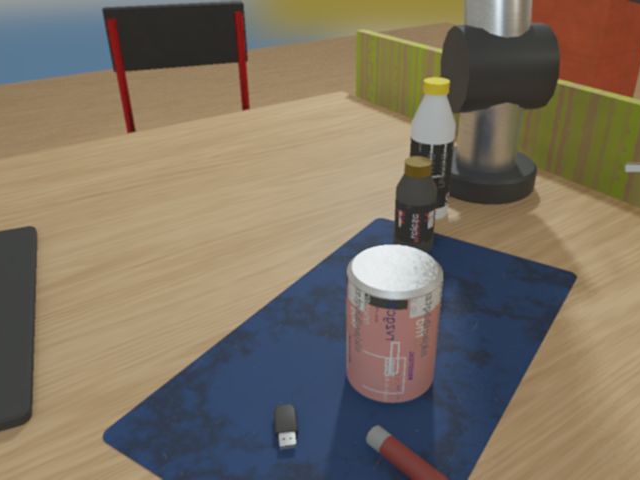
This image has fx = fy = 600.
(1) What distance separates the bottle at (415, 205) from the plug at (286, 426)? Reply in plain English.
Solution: The distance is about 297 millimetres.
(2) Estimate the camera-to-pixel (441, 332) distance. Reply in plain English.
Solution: 561 millimetres or so.
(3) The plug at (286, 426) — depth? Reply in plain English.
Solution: I'd estimate 457 millimetres.
